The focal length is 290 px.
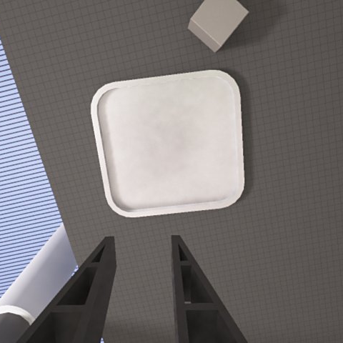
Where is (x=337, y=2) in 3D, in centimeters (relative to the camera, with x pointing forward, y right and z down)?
(36.0, 20.3, -20.7)

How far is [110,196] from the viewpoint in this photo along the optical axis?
40.3 centimetres

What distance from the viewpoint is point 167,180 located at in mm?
409

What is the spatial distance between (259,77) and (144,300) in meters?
0.379

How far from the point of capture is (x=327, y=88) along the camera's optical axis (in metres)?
0.385

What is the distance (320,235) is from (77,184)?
0.369 m

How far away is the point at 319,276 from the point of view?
1.496ft

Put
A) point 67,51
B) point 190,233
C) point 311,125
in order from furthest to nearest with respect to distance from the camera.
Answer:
point 190,233
point 311,125
point 67,51

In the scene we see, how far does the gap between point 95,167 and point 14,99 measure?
0.782m

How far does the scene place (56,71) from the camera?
37.2 cm

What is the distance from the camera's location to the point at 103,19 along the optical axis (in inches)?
14.10

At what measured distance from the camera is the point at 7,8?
1.157 ft

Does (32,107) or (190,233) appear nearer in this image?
(32,107)

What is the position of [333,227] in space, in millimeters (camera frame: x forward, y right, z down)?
(435, 240, 83)

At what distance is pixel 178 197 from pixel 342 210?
241 millimetres

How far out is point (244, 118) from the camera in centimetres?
39.3
